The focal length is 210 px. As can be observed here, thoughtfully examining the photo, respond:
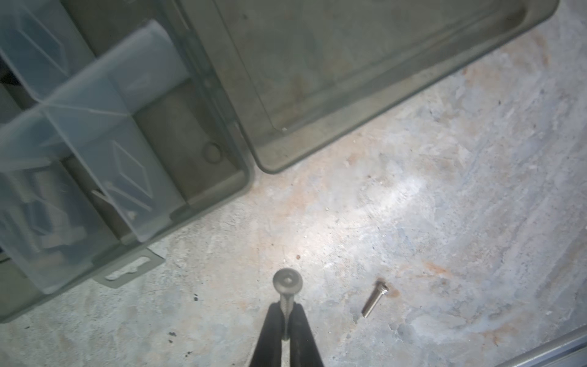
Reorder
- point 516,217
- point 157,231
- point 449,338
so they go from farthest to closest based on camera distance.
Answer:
point 449,338, point 516,217, point 157,231

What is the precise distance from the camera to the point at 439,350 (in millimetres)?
205

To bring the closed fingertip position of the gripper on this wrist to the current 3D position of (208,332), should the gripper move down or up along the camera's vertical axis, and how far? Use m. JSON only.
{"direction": "down", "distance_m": 0.073}

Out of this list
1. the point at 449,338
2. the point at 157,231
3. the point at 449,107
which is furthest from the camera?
the point at 449,338

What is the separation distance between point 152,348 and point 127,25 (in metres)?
0.251

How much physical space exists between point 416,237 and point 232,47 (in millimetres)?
195

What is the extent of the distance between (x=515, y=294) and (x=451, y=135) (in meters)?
0.160

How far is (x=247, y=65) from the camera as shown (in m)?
0.137

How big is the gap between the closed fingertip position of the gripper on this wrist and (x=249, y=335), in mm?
133

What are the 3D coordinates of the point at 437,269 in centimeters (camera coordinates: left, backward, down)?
(-13.4, -18.2, 6.4)

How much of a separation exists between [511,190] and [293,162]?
17.6cm

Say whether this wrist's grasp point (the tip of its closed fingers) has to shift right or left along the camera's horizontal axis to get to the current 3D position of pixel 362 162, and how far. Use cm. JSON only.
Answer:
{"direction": "right", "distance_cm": 5.9}

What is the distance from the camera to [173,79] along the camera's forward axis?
0.423 feet

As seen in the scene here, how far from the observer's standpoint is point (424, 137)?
0.501 ft

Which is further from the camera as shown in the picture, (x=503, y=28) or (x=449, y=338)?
(x=449, y=338)

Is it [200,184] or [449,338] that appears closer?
[200,184]

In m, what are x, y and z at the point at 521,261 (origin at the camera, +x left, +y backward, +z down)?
(-0.207, -0.180, 0.056)

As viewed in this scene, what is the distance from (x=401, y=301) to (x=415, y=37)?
0.649 feet

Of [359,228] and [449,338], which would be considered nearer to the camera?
[359,228]

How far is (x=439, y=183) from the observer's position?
16.2 cm

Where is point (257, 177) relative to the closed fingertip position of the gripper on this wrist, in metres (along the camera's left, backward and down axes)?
(0.022, -0.064, -0.062)

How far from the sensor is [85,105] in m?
0.108

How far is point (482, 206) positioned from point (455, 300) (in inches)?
3.38

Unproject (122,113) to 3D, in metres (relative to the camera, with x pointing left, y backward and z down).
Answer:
(0.107, -0.134, -0.048)

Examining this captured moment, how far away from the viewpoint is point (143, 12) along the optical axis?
12.8cm

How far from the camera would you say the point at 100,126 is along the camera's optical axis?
0.115 meters

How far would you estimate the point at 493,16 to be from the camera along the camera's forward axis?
133 mm
